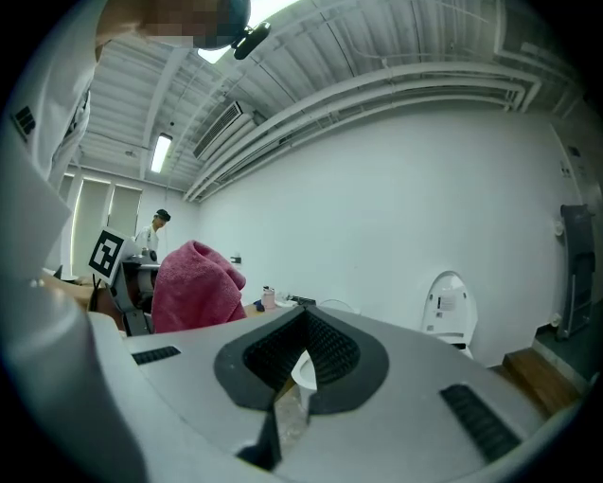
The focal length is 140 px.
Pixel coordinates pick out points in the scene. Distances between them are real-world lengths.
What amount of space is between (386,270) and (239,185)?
8.500 ft

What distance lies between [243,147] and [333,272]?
1.985 metres

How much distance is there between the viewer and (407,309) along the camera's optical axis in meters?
0.870

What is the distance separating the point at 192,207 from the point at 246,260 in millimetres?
2936

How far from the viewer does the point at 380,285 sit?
1027 millimetres

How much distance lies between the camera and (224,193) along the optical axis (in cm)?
270.1

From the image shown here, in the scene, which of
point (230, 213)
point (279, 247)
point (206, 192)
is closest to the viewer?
point (279, 247)

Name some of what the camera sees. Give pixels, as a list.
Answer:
- cloth [192, 283]

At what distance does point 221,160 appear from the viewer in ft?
6.092

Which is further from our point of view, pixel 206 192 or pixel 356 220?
pixel 206 192

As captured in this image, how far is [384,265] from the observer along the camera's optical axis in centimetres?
102.0

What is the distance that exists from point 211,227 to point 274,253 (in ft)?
7.199

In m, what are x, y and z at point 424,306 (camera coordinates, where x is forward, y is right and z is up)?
(0.802, 0.905, -0.484)

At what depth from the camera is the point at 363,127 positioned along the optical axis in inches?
45.38

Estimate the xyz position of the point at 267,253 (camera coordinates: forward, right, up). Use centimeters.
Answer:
(179.1, -43.5, -15.2)

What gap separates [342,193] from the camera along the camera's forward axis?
4.168ft

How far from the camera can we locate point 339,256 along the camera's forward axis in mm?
1251

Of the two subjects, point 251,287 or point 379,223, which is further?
point 251,287
